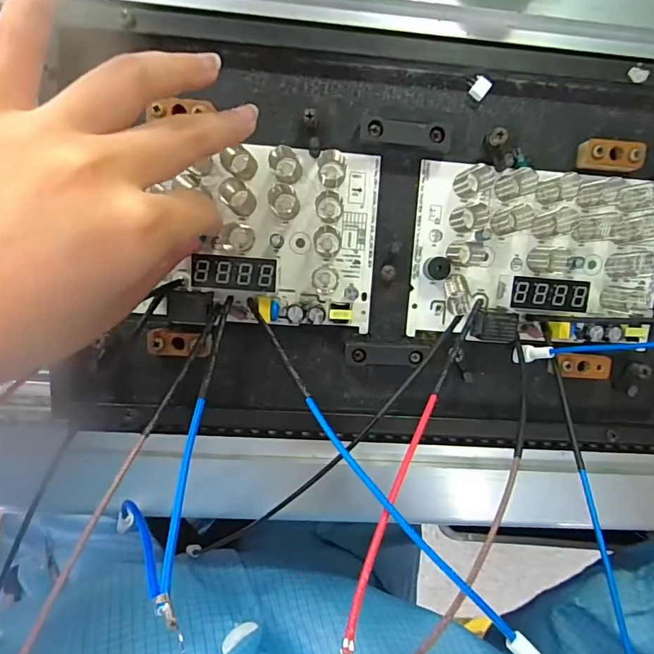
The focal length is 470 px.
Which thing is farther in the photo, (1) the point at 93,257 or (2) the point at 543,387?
(2) the point at 543,387

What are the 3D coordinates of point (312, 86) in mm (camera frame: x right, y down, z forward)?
(-6, -118, 241)

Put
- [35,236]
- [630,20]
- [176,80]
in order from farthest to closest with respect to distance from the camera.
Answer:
[630,20] → [176,80] → [35,236]

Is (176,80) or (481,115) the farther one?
(481,115)

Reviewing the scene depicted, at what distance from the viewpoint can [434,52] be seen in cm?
23.6

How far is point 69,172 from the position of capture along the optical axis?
0.154 m

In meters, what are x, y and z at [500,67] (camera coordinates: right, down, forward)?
(0.086, -0.127, 0.234)

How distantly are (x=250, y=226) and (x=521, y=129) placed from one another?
0.481ft

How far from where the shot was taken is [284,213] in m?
0.248

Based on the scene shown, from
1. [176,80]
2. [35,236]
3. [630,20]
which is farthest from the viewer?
[630,20]

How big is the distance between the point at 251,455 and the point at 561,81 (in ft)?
0.828

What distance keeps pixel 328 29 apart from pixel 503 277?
150 mm

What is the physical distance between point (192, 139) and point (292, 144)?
2.66 inches

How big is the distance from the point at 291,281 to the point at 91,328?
0.329 ft

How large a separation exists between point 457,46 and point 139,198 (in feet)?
0.573

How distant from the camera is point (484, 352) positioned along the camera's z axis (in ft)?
0.832

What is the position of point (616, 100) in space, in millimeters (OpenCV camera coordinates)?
(147, -114, 236)

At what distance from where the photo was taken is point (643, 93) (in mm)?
232

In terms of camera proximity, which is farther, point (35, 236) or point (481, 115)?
point (481, 115)

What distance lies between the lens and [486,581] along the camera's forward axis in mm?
1161

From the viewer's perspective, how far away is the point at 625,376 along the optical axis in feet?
0.824

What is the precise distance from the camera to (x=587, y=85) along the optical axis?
0.773 ft

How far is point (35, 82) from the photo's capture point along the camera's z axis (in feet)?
0.553
